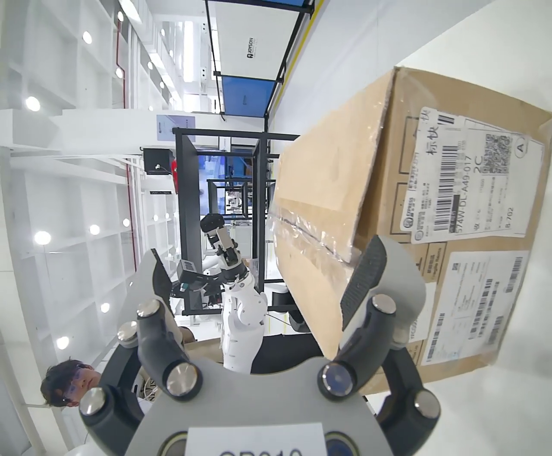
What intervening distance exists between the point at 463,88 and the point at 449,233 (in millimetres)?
95

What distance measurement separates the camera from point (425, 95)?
0.116 metres

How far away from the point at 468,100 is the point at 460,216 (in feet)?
0.252

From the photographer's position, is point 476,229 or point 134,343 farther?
point 476,229

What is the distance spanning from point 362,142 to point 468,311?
0.537 feet

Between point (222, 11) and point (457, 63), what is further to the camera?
point (222, 11)

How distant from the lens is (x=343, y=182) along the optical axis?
0.159 metres

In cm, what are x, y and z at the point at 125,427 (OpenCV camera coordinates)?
(-4.5, 5.9, 6.1)

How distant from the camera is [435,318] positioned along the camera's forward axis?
0.524ft

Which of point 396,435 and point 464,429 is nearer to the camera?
point 396,435

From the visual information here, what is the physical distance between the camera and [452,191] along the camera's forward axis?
134mm

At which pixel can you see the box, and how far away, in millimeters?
(336, 172), 170 millimeters

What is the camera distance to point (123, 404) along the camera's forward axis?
0.215 feet

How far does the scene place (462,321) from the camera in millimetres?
167

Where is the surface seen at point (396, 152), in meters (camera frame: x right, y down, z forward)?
(0.076, -0.049, 0.121)

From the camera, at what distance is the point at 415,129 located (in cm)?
12.0

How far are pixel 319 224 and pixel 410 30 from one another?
140.7cm

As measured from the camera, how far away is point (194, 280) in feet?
1.461
